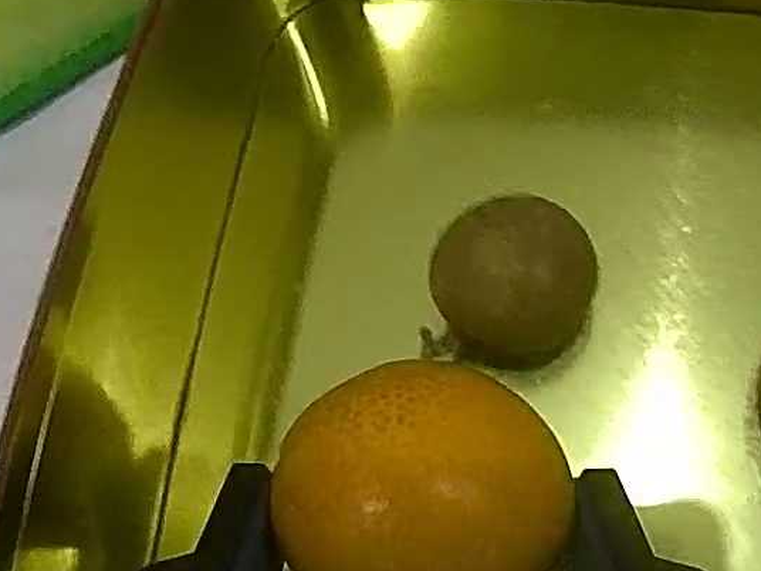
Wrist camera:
Hmm, which would you say is smaller in real life, the round dark brown fruit near x=514, y=264 or the orange near x=419, y=482? Answer in JSON.
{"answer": "round dark brown fruit"}
For the round dark brown fruit near x=514, y=264 to reach the location of the orange near x=419, y=482, what distances along the camera's left/right, up/down and forward/back are needed? (in centimeters) Use signs: + is right and up and forward. Answer in JSON.
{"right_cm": -1.4, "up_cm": -2.6, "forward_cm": -2.4}
